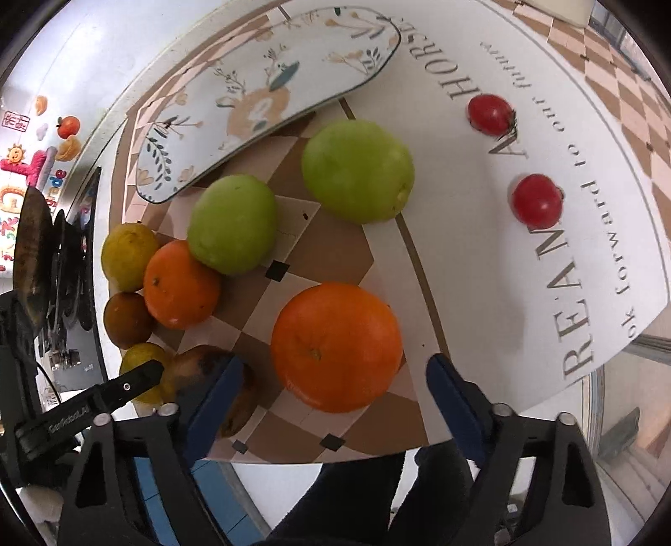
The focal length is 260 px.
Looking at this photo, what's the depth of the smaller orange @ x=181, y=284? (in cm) It's roughly 14.2 cm from the lens.
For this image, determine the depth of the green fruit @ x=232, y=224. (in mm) 126 mm from the camera.
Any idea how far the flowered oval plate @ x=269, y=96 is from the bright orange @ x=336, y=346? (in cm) Roughly 20.2 cm in a straight line.
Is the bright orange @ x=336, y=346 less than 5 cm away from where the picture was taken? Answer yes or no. No.
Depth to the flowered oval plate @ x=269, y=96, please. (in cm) 17.0 cm or so.
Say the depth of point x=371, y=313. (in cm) Around 11.2 cm.
